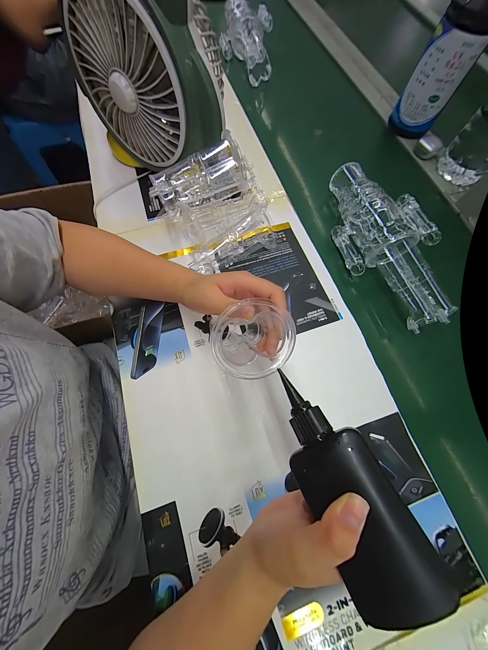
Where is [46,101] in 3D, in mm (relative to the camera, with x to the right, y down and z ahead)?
(-719, -812, 818)

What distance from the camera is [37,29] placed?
610mm

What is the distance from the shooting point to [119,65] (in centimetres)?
29.0

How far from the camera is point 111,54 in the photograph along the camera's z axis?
0.913 ft

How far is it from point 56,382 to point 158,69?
1.244ft

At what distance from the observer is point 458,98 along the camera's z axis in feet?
1.865

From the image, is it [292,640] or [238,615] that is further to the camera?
[292,640]

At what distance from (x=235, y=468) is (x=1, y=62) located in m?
1.260

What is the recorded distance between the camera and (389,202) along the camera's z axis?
1.158 feet

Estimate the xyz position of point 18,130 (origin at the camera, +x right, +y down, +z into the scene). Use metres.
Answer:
(-0.892, -0.768, 0.890)

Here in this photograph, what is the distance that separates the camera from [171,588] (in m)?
0.234

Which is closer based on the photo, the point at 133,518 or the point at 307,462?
the point at 307,462

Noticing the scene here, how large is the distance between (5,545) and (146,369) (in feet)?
0.586

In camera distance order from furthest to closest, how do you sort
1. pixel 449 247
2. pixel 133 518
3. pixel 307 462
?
pixel 449 247 → pixel 133 518 → pixel 307 462

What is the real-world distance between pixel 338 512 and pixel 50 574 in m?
0.237

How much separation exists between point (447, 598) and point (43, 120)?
4.838 ft

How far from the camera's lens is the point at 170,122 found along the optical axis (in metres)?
0.315

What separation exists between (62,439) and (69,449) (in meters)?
0.013

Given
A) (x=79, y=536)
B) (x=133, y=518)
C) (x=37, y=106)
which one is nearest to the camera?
(x=79, y=536)

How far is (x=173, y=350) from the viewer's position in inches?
12.35

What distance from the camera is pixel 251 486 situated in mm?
266

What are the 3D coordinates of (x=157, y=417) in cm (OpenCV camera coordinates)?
(-11.2, 12.0, 29.2)

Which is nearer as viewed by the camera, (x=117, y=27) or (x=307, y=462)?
(x=307, y=462)
